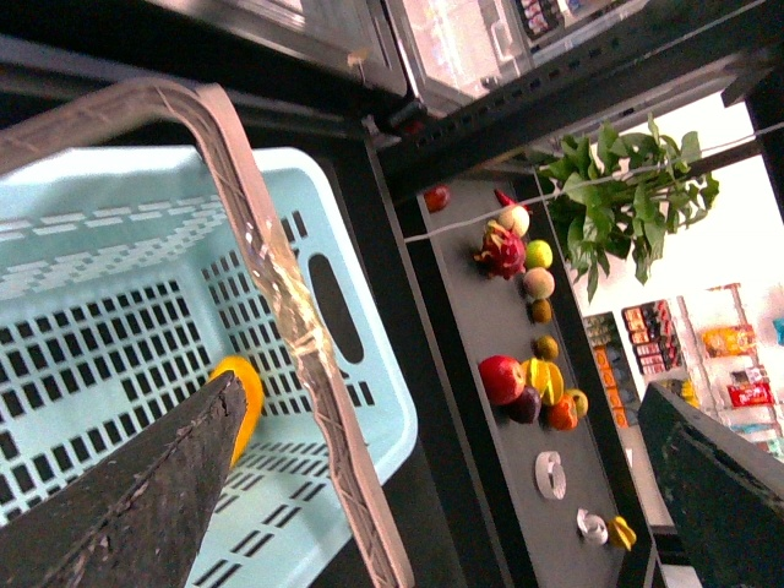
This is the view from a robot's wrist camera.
The gap from the gripper tips to the handle at (276, 281) is around 12.4 cm.
The distance from the camera to the basket at (112, 257) is 40.7 cm.
For the fingers to line up with the basket at (112, 257), the hand should shift 24.4 cm left.
